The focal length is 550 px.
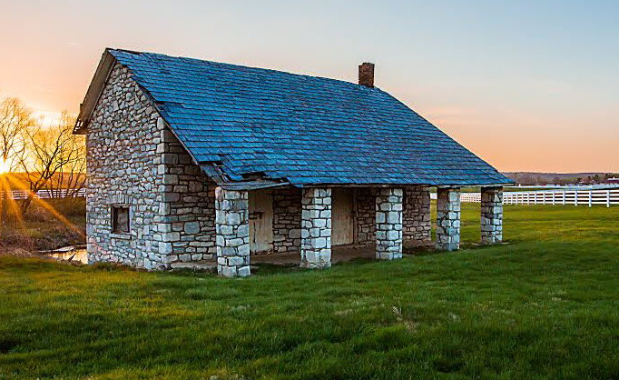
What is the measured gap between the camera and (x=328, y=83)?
21839 millimetres

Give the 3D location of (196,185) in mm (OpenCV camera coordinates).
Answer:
(-3250, -115, 15840)

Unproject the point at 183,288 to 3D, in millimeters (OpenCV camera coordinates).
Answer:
(-2459, 1927, 10725)

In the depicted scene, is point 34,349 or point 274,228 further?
point 274,228

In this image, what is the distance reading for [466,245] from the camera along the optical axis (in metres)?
20.0

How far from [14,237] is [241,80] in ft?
51.3

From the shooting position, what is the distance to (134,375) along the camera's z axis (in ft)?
18.4

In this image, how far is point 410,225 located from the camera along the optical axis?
22.0 meters

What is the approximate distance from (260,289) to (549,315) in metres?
5.24

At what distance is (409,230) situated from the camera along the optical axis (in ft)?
72.1

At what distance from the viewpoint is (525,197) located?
44500 mm

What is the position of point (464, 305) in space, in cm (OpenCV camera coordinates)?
(249, 186, 877)

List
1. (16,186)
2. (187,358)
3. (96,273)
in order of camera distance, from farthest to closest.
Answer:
(16,186) → (96,273) → (187,358)

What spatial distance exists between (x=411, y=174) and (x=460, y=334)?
11158mm

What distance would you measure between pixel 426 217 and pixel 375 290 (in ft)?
41.6

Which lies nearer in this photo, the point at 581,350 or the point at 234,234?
the point at 581,350

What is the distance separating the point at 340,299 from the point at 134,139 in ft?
32.5

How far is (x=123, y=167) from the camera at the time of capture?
681 inches

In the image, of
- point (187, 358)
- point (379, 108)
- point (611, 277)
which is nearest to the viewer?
point (187, 358)

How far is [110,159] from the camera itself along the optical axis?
18180 mm

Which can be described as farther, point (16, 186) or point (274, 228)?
point (16, 186)

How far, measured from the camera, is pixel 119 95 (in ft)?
57.1

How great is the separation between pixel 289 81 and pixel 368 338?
14833 millimetres
